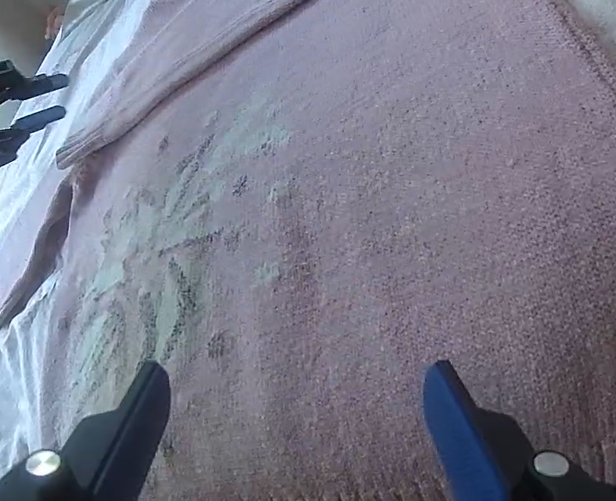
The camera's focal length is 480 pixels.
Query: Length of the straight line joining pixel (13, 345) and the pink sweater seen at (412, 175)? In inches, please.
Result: 17.4 in
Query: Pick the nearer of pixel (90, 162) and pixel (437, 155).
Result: pixel (437, 155)
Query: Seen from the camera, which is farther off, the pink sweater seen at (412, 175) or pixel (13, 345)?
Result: pixel (13, 345)
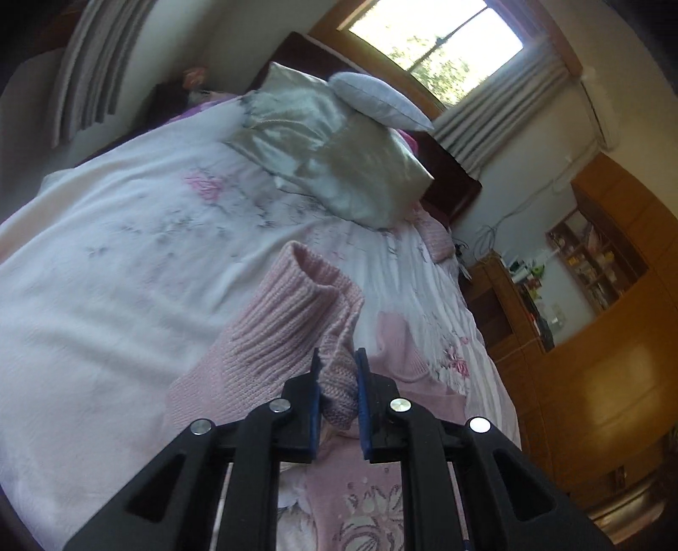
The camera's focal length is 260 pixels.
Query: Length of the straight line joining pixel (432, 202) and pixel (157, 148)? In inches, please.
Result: 73.1 in
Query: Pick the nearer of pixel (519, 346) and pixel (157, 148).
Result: pixel (157, 148)
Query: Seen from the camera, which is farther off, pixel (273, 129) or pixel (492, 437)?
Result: pixel (273, 129)
